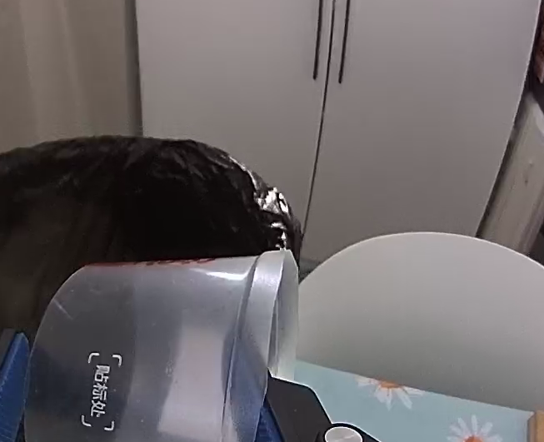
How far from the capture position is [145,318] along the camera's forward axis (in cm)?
10.7

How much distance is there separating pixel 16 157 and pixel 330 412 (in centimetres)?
32.0

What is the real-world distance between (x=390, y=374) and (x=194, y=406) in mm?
425

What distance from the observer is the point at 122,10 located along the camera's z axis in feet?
3.799

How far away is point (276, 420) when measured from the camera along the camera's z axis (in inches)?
3.52

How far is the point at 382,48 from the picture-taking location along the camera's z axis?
115.1 cm

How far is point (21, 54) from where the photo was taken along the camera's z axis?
0.788 meters

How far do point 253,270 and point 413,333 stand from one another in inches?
16.39

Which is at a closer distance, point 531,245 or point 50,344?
point 50,344

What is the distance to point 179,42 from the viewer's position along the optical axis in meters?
1.238

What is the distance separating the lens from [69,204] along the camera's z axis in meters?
0.364

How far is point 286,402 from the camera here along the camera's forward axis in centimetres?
9.6

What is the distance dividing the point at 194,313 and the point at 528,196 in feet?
3.900

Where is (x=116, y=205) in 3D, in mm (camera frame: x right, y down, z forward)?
(-117, -12, 374)

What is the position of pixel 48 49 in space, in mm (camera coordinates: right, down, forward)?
(-410, -332, 869)

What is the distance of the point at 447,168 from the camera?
1.292 meters

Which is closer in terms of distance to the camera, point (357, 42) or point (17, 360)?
point (17, 360)

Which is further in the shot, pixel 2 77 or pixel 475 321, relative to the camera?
pixel 2 77

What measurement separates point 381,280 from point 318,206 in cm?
95.9

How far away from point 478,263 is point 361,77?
0.808m

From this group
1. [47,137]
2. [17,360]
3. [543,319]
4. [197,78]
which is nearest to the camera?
[17,360]

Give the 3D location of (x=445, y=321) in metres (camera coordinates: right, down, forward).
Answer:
(0.177, 0.097, 0.486)

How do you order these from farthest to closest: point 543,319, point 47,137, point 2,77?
point 47,137
point 2,77
point 543,319
